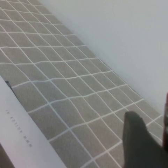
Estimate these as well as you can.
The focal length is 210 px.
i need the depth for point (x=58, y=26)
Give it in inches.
20.9 inches or so.
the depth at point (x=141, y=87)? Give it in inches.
Depth: 18.0 inches.
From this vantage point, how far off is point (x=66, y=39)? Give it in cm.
49.5 centimetres or so.
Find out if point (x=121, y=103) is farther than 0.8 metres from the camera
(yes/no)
No.
